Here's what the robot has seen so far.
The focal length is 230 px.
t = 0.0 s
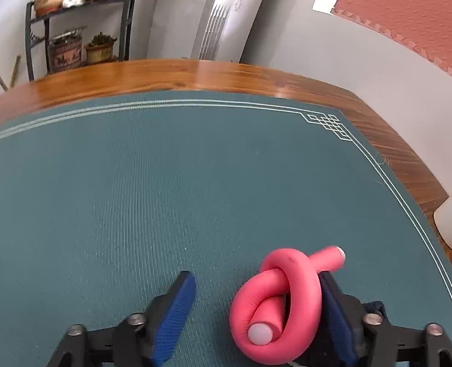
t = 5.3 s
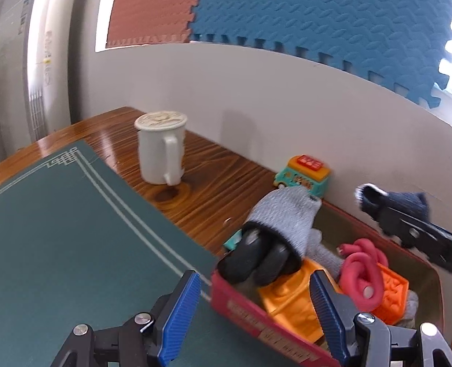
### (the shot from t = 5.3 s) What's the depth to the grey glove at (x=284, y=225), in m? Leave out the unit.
0.165

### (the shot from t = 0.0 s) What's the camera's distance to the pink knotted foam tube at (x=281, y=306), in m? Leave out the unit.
0.092

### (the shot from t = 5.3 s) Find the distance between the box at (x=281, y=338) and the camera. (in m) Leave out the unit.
0.145

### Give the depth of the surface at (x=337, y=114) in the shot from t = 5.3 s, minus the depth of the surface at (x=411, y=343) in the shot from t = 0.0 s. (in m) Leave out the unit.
0.266

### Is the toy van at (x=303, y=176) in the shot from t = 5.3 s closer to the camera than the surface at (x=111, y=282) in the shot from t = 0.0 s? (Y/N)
N

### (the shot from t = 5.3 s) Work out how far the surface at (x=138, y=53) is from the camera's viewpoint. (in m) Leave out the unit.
0.604

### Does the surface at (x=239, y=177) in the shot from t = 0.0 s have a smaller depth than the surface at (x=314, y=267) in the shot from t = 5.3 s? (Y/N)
N

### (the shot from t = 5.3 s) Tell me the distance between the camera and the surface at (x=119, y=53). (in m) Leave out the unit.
0.681

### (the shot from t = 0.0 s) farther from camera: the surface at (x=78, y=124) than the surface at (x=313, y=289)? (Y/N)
Y

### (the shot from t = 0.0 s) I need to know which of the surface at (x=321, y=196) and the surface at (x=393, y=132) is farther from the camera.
surface at (x=393, y=132)

